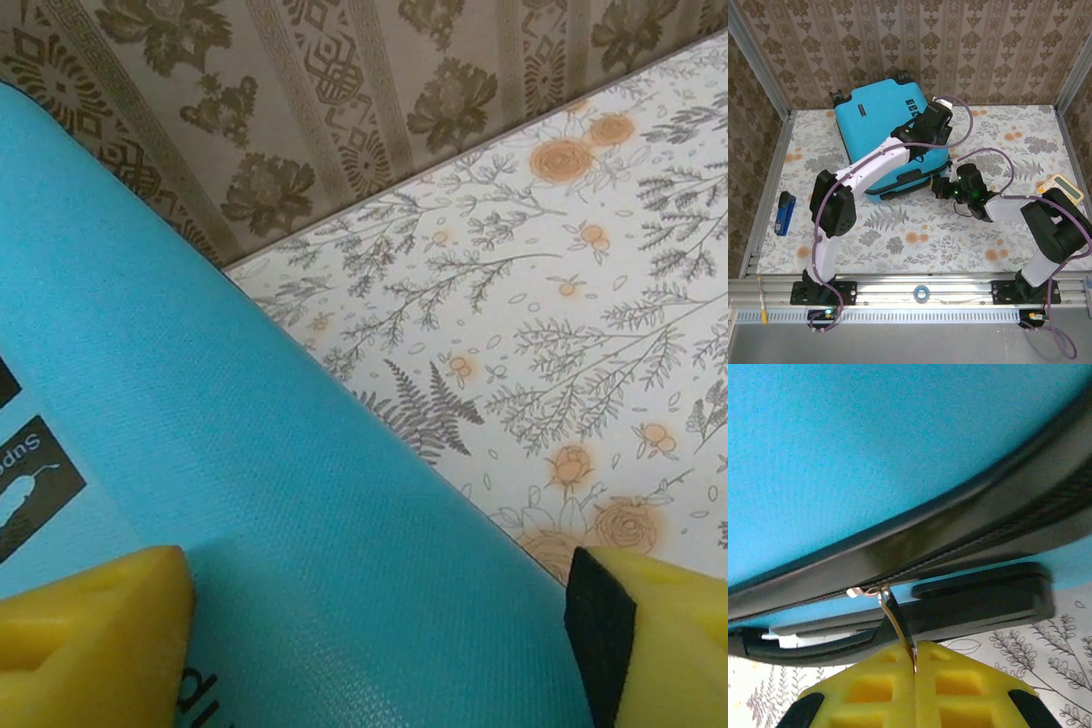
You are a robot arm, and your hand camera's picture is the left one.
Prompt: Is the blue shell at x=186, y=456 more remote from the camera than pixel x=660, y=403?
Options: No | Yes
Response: No

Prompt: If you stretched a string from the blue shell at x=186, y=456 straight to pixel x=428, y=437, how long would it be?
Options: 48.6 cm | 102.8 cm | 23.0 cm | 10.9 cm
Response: 23.0 cm

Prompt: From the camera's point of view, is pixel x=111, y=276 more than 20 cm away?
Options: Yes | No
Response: No

